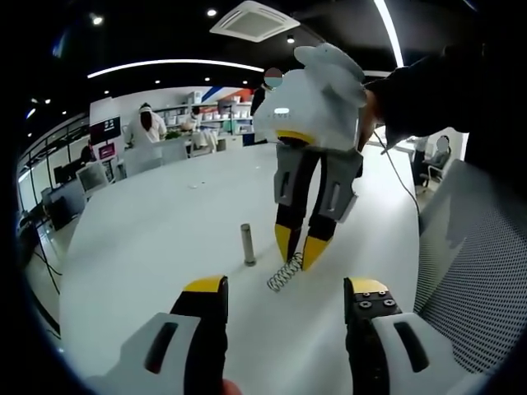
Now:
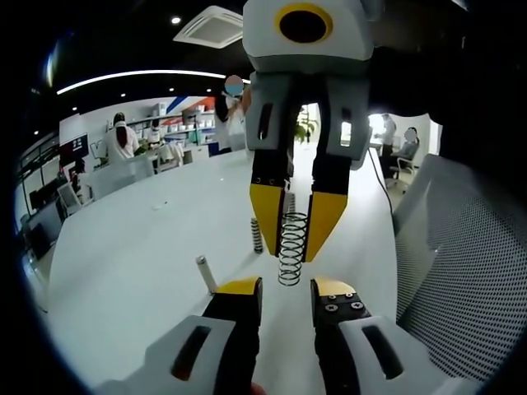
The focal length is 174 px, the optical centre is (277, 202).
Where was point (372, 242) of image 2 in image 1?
[398, 237]
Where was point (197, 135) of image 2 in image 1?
[231, 125]
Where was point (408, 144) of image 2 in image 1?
[440, 153]
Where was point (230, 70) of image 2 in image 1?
[270, 63]
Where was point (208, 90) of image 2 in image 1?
[244, 82]
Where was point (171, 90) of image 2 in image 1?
[207, 79]
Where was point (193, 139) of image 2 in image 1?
[228, 128]
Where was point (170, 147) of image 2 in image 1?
[205, 134]
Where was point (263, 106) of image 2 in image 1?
moved
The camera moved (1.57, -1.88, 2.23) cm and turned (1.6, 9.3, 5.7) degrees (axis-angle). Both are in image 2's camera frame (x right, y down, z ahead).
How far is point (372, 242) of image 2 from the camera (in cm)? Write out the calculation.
Match in image 1: (398, 237)
Lens distortion: too large to triangulate
Estimated depth ≈ 26.8 cm
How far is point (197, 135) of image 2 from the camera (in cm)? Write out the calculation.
Match in image 1: (231, 125)
Lens distortion: too large to triangulate
Estimated depth ≈ 322.7 cm
